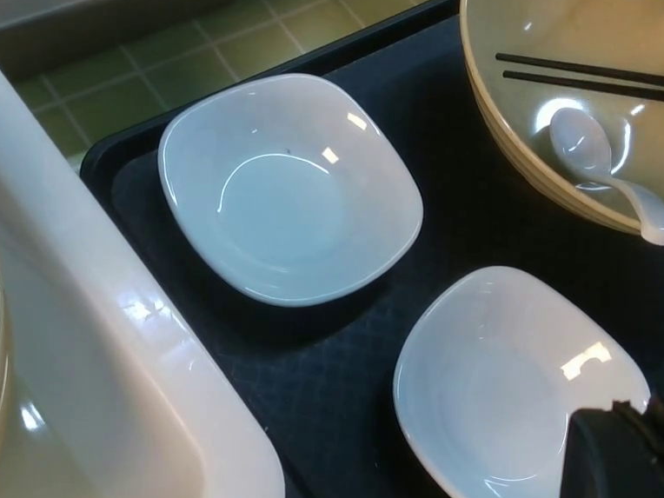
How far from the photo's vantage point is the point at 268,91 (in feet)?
1.383

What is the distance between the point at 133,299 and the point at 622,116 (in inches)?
15.09

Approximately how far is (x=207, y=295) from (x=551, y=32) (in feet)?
0.903

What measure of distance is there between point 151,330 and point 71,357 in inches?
2.00

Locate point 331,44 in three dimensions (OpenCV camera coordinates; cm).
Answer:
(0.0, -12.4, 47.8)

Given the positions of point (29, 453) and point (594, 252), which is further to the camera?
point (594, 252)

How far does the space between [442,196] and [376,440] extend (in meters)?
0.153

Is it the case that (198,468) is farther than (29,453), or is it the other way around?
(29,453)

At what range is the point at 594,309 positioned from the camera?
1.474 feet

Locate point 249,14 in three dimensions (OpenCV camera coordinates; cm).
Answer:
(-5.0, -14.4, 48.7)

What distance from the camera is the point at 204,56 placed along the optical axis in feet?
1.522

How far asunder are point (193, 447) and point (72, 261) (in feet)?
0.220

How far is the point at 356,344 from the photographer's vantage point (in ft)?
1.318

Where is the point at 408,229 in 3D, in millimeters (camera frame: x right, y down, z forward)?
(40, -10, 412)

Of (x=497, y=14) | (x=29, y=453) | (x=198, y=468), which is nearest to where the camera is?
(x=198, y=468)

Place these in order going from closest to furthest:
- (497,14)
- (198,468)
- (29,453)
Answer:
(198,468) < (29,453) < (497,14)

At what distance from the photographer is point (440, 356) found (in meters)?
0.395

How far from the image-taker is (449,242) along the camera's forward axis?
0.445 metres

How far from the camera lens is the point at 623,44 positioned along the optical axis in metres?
0.499

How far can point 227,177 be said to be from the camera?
41.3 cm

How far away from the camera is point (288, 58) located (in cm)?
48.0

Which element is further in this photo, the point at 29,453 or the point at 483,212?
the point at 483,212

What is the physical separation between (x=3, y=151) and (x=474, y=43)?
0.262m
